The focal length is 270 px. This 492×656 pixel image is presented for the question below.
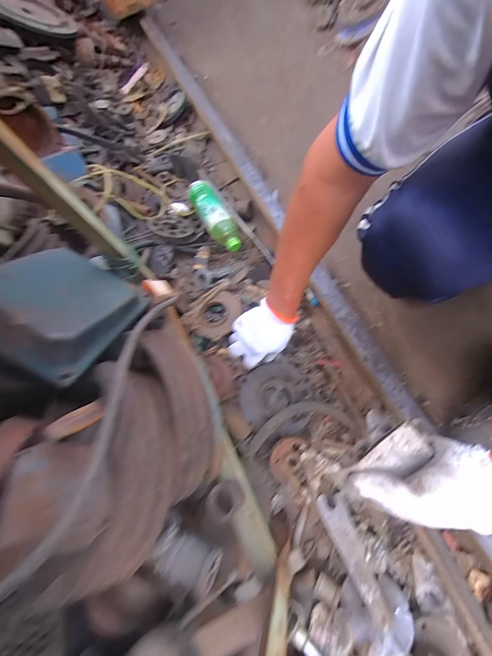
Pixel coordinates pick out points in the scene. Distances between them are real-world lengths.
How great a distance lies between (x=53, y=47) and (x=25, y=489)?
135.8cm

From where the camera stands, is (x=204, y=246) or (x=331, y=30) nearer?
(x=204, y=246)

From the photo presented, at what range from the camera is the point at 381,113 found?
24.6 centimetres

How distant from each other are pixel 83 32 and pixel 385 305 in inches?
54.44

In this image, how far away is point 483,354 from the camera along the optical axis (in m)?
0.538

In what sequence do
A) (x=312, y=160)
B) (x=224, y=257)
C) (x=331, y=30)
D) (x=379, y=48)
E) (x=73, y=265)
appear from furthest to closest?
1. (x=331, y=30)
2. (x=224, y=257)
3. (x=73, y=265)
4. (x=312, y=160)
5. (x=379, y=48)

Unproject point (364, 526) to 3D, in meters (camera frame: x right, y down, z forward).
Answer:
(0.196, 0.329, 0.446)

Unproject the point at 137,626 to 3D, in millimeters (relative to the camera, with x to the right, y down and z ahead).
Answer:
(-121, 332, 300)

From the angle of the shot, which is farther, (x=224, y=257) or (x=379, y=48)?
(x=224, y=257)

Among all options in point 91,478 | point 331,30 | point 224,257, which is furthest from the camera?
point 331,30

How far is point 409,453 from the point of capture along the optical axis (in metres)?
0.299

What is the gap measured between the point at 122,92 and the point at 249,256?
859 millimetres

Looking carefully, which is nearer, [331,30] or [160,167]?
[160,167]

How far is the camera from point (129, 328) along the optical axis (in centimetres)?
37.4

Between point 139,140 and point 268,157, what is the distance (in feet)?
1.437

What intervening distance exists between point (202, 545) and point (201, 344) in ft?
1.203

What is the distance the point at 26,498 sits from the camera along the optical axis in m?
0.198

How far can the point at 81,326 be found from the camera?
305 millimetres

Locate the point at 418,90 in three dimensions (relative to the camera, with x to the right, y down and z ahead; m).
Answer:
(0.141, -0.194, 0.220)

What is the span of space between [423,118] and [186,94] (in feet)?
2.985

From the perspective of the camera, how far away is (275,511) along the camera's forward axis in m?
0.481

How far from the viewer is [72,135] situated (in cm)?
68.9

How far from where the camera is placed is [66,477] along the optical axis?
0.724ft
